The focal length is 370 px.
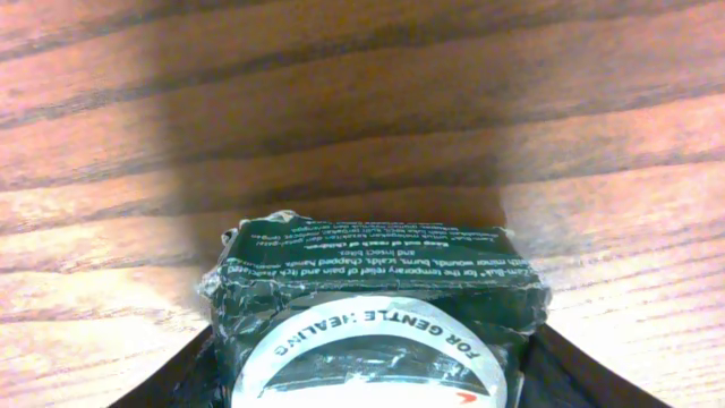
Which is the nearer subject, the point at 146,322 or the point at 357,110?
the point at 357,110

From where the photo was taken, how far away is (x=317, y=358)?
0.07 meters

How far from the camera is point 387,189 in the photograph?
0.280 ft

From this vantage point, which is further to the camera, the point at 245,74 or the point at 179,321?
the point at 179,321

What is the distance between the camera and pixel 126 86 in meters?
0.08

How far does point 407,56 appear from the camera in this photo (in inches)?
2.93

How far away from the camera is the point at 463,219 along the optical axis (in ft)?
0.29

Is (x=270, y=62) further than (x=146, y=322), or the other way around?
(x=146, y=322)

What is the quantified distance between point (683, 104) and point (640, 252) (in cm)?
3.6

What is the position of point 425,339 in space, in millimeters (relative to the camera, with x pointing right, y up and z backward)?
(12, -24, -65)

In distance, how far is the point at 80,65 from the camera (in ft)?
0.24

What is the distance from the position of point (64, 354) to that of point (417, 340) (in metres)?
0.10

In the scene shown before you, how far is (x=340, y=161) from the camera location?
8.3 cm

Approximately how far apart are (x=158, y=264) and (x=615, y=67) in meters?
0.11

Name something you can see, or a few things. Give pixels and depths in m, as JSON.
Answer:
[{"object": "dark green box", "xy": [374, 285], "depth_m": 0.064}]

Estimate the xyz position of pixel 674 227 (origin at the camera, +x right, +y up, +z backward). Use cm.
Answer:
(7.7, -0.6, -8.9)

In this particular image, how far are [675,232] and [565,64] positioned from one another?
0.05m

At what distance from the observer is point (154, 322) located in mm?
99
